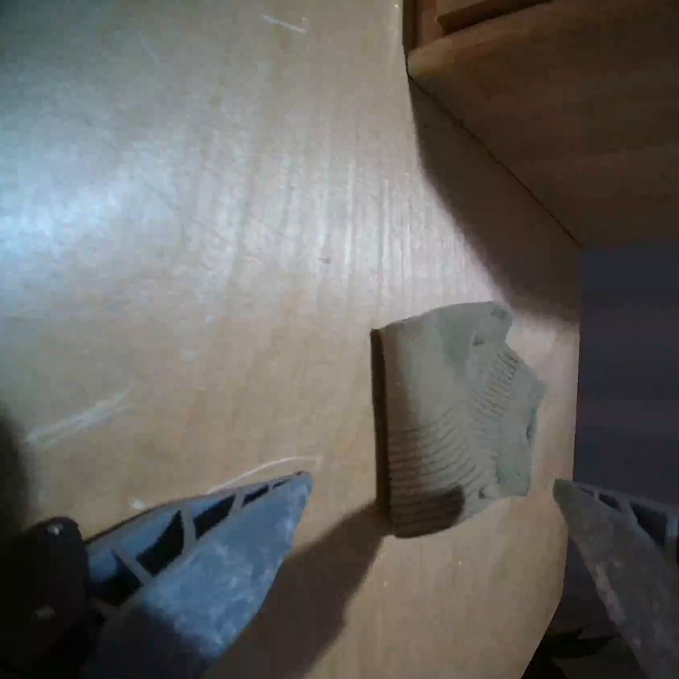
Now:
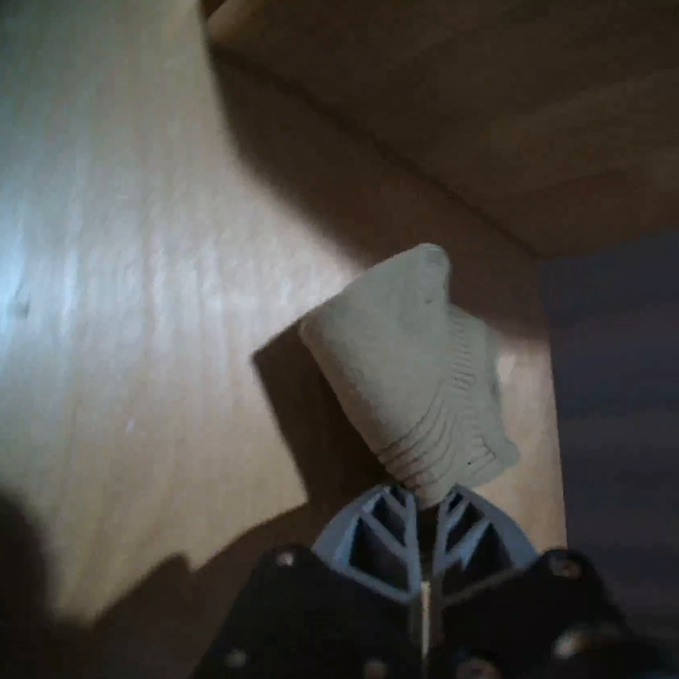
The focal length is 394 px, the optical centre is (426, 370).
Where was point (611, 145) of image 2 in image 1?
[665, 177]
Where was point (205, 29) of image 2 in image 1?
[407, 59]
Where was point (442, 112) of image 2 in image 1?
[548, 141]
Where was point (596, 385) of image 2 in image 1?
[608, 372]
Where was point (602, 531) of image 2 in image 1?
hidden
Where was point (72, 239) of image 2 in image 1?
[343, 215]
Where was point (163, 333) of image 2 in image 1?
[381, 284]
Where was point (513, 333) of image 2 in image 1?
[556, 313]
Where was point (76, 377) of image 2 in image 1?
[342, 305]
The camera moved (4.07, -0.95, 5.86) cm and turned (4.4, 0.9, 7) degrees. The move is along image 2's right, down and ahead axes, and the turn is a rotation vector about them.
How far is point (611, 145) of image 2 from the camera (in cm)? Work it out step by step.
Match in image 1: (665, 177)
Lens distortion: too large to triangulate
Estimated depth ≈ 18.3 cm
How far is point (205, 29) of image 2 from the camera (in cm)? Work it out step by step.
Match in image 1: (407, 59)
Lens distortion: too large to triangulate
Estimated depth ≈ 9.7 cm
